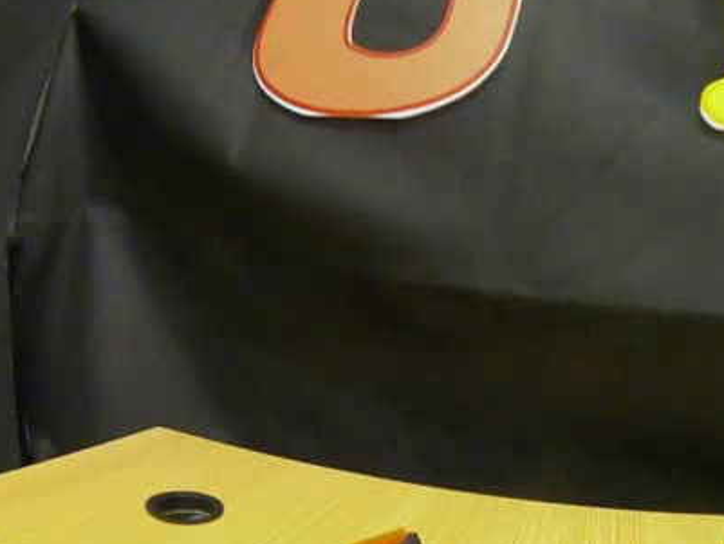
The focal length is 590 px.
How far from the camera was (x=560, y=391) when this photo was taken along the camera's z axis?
0.43 m

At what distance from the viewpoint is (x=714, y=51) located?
0.38 m

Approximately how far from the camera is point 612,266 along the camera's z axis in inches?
16.15

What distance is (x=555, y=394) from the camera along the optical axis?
0.43 m

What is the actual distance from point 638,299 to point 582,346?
0.06 metres

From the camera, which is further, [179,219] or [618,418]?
[179,219]

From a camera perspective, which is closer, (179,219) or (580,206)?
(580,206)

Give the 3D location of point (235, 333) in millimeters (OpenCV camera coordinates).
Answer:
(-128, 65, 564)

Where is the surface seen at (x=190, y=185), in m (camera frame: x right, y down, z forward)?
(-0.184, -0.098, 0.582)

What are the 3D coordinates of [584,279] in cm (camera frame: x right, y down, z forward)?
(17.0, 0.6, 42.0)

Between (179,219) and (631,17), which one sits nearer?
(631,17)

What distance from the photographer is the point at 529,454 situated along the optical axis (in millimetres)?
439

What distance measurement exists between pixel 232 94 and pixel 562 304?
402mm

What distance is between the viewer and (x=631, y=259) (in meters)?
0.40

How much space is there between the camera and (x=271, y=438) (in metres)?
0.55

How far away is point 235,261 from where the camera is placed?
0.56 m

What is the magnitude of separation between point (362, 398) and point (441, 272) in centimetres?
14.6

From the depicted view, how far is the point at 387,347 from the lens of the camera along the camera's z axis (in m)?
0.49

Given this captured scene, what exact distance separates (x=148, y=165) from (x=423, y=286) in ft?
1.15

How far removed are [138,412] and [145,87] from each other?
1.286 feet

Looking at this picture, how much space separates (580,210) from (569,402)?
0.17 m
